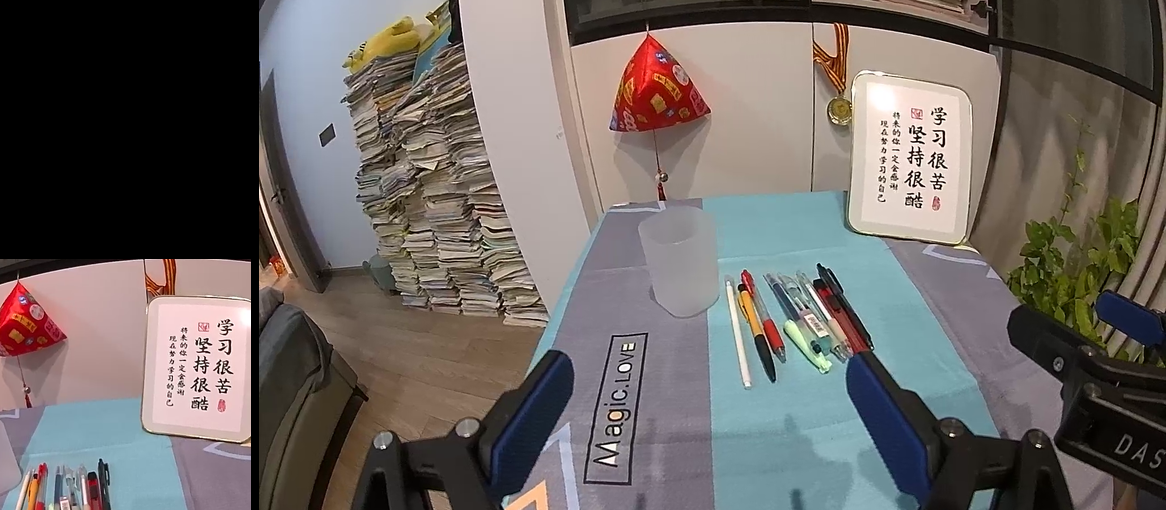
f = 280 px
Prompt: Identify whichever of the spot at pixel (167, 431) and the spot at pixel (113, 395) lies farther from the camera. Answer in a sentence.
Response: I think the spot at pixel (113, 395).

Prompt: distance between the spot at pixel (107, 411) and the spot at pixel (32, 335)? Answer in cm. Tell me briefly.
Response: Approximately 29.3 cm.

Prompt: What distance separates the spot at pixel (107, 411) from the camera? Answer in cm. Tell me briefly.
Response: Somewhere near 56.3 cm.

